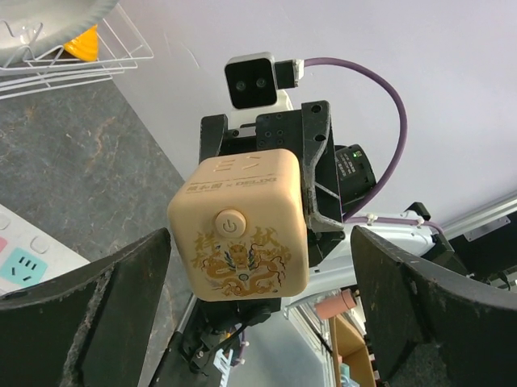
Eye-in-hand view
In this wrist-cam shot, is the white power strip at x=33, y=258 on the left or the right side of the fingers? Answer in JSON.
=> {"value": "left"}
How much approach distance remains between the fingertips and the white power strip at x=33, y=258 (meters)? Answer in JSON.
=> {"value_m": 0.069}
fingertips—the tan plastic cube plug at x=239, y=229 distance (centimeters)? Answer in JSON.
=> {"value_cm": 2.4}
